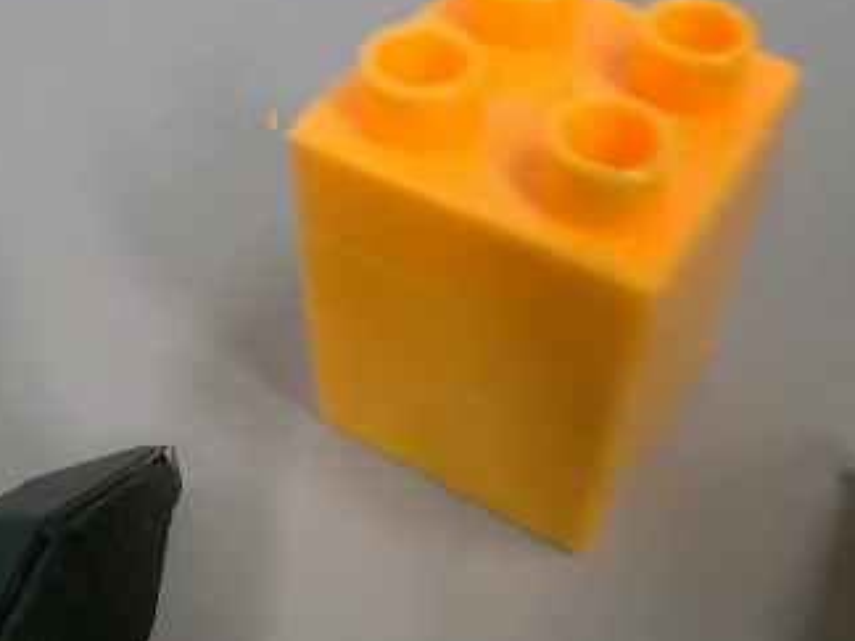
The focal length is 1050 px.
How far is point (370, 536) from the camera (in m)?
0.10
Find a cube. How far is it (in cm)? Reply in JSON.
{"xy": [526, 296], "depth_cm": 8.0}
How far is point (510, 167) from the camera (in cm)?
7.9
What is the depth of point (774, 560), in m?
0.10
